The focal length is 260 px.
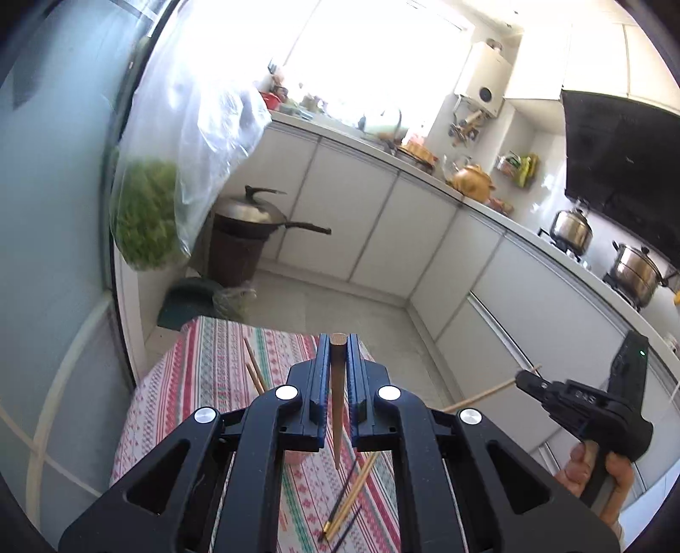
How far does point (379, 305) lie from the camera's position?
4.970 feet

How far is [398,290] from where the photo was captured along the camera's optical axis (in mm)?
1509

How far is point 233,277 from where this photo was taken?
101.5cm

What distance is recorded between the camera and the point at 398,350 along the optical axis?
1.215m

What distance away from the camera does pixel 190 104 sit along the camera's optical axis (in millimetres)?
162

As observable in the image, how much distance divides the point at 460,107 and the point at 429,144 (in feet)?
1.291

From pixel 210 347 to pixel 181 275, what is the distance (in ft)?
2.015

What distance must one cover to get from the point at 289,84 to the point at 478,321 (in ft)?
5.624

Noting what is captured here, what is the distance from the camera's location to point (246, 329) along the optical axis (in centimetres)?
59.0

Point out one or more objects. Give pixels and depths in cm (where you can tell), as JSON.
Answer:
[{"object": "dark bin", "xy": [235, 259], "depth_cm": 97.1}, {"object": "wooden chopstick", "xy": [338, 404]}]

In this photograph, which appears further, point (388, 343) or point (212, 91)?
point (388, 343)

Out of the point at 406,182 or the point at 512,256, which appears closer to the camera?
the point at 512,256

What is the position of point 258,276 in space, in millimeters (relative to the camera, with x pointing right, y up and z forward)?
(-414, 8, 1282)

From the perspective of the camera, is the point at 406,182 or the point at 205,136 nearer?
the point at 205,136

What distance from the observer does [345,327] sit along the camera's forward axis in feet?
4.006

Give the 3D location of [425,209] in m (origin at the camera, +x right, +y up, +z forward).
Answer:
(0.438, 0.354, 1.264)

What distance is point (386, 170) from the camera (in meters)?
1.141

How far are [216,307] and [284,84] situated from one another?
1404 millimetres
